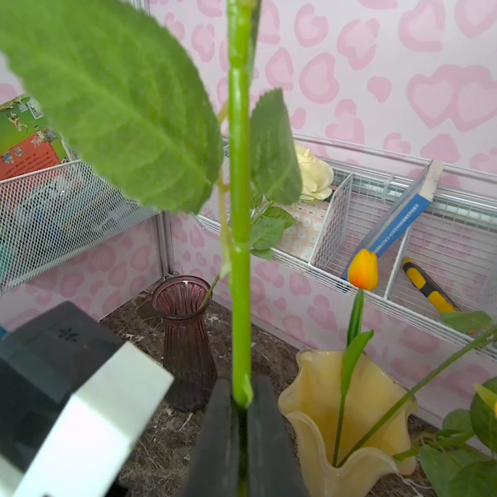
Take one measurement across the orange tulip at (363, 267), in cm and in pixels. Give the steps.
Physical size: about 4.6 cm
Endpoints: (363, 249), (363, 289)
Apparent size = 289 - 249 = 40 px
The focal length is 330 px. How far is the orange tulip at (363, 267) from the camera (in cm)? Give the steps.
Distance from the camera = focal length * physical size / apparent size = 330 * 4.6 / 40 = 37.9 cm
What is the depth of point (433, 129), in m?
0.468
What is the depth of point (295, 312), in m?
0.745
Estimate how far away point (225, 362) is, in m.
0.682
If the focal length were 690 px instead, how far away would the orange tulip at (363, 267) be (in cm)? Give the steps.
Distance from the camera = focal length * physical size / apparent size = 690 * 4.6 / 40 = 79.3 cm
